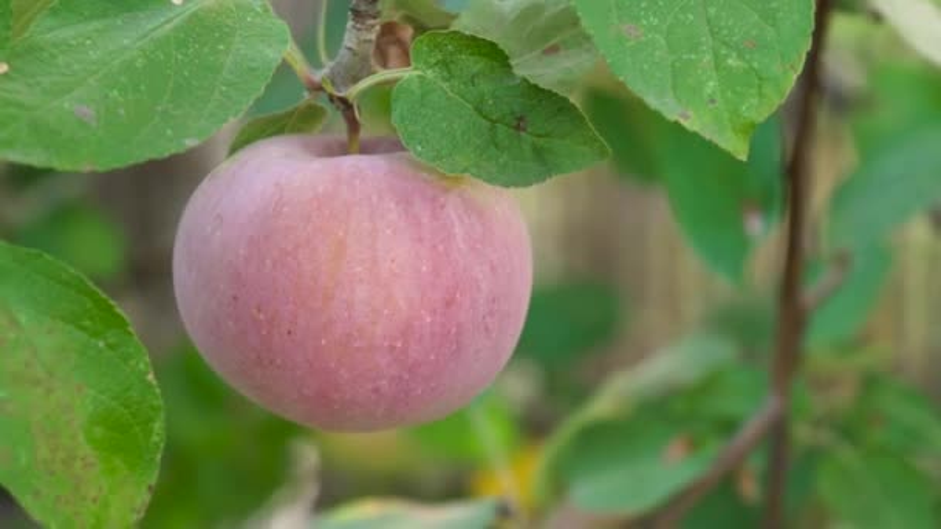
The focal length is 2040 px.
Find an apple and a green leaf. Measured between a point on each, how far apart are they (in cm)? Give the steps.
Apple: pixel (350, 282), depth ≈ 41.6 cm
Green leaf: pixel (486, 116), depth ≈ 42.1 cm
Offset in the image plane ≈ 4.4 cm
Depth offset = 42.1 - 41.6 = 0.5 cm
Total distance = √(offset in the image plane² + depth offset²) = √(4.4² + 0.5²) = 4.4 cm
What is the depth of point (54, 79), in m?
0.41
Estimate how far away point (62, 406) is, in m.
0.41
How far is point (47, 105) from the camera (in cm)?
40.1
